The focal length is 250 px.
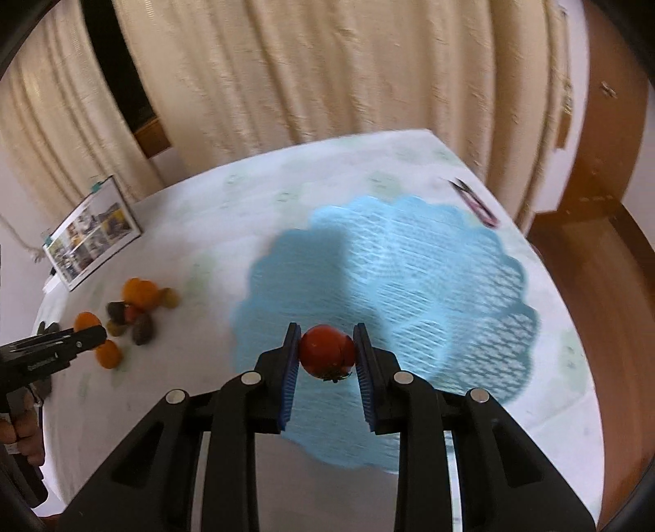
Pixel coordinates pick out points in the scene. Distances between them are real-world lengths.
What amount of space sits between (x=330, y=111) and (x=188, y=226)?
0.50 metres

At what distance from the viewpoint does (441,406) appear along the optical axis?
0.07 metres

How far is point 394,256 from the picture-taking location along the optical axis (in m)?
0.23

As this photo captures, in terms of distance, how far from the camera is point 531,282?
18.9 centimetres

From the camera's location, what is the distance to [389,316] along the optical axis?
0.20 m

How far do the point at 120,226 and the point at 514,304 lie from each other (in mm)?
611

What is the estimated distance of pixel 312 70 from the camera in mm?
506

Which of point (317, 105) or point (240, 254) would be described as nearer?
point (240, 254)

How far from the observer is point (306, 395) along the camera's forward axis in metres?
0.16

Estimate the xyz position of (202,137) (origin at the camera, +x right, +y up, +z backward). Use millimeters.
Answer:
(-348, 372, -583)

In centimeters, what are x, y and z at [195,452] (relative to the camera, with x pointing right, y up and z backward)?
(-3.9, -5.5, -5.2)

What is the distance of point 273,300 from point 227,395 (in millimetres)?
133

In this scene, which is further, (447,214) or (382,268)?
(382,268)

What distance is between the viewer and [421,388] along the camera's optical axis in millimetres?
68

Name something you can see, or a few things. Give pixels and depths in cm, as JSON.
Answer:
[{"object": "light blue lattice plate", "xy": [430, 262], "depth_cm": 21.3}, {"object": "small red tomato", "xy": [326, 351], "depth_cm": 10.4}]

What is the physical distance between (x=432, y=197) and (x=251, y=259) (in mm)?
234

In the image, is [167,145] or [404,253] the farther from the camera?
[167,145]

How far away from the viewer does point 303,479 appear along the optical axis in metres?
0.14
